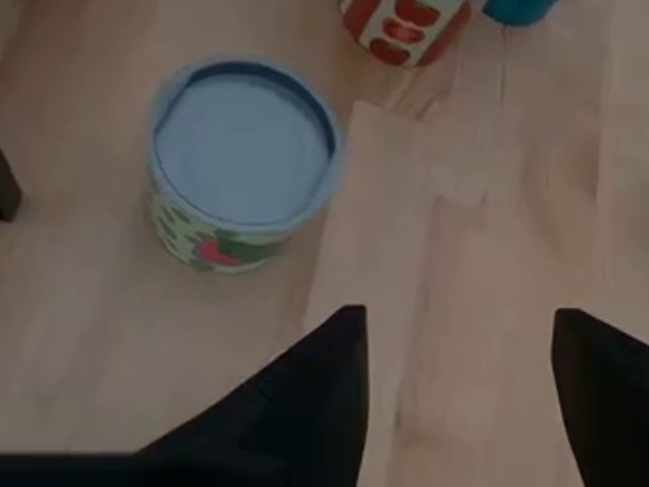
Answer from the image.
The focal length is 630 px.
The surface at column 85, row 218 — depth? About 0.247 meters.
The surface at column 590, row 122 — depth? About 0.331 meters.
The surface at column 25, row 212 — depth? About 0.243 meters.
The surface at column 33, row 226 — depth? About 0.242 meters.
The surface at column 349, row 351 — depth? About 0.086 meters.
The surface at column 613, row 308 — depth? About 0.300 meters.
